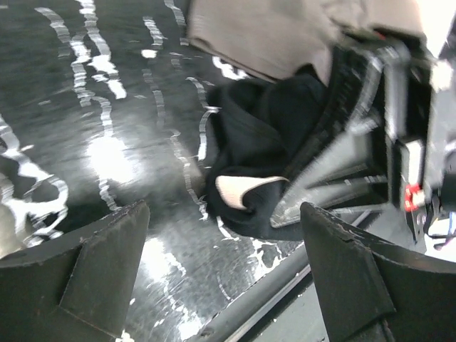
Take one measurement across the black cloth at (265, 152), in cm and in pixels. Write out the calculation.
True size ≈ 12.7 cm
Edges: (263, 239), (267, 82)
Size in the image = √((267 - 263)² + (239 - 82)²) = 157 px
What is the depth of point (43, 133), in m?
0.150
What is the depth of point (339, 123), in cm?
16.0
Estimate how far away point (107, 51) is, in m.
0.167
